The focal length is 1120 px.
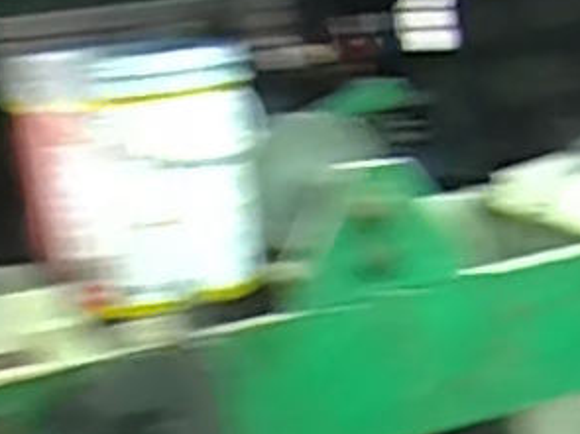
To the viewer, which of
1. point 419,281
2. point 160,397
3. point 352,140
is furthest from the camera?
point 352,140

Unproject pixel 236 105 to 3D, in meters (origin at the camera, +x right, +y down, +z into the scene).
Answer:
(-0.045, -0.095, 0.947)

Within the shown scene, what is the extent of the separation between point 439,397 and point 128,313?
264mm

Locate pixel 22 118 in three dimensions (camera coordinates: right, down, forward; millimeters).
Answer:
(-209, -77, 887)

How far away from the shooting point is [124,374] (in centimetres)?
78.0

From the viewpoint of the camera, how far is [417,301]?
0.90 metres

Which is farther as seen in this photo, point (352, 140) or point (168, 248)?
point (352, 140)

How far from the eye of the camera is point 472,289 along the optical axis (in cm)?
89.8

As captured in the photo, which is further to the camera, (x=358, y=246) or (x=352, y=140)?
(x=352, y=140)

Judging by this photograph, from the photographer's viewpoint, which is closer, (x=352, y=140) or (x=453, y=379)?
(x=453, y=379)

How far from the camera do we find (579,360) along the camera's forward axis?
92.6 cm

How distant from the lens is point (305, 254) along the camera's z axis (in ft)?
2.91

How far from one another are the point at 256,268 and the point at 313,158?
4.74 inches

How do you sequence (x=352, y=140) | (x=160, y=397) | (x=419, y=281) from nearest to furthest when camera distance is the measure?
1. (x=160, y=397)
2. (x=419, y=281)
3. (x=352, y=140)

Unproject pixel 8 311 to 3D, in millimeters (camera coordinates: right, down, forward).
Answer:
(-221, 74, 894)

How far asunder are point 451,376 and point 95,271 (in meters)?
0.30

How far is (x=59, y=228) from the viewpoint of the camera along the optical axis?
0.90 metres

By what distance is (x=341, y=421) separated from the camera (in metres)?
0.92

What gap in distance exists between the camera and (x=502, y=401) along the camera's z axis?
933 mm

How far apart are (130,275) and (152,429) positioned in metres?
0.15

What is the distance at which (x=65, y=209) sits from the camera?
2.944 feet

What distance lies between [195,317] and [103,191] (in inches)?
4.92

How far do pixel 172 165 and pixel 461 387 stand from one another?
300 millimetres
